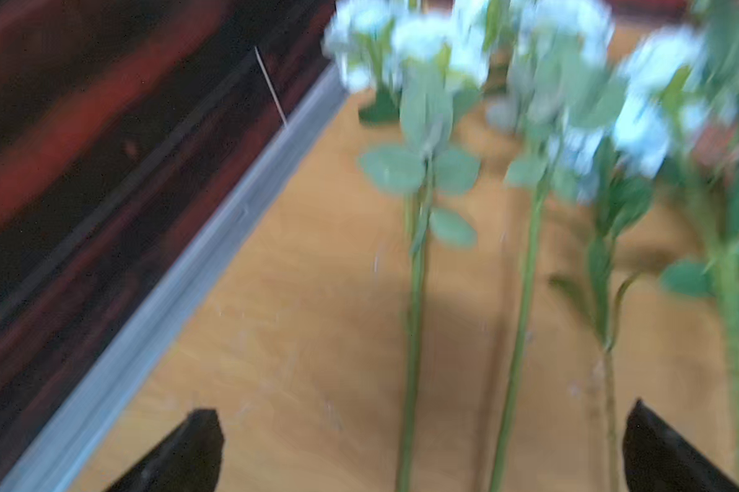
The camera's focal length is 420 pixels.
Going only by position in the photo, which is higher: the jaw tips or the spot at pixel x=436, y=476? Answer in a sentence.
In the photo, the jaw tips appear higher than the spot at pixel x=436, y=476.

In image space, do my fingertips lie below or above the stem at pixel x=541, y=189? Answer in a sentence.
In the photo, the fingertips are below the stem at pixel x=541, y=189.

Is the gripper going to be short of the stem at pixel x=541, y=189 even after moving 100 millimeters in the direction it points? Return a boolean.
true

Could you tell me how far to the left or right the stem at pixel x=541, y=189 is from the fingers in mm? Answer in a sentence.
Lining my fingers up with the stem at pixel x=541, y=189 takes a sideways move of 80 millimeters to the right.

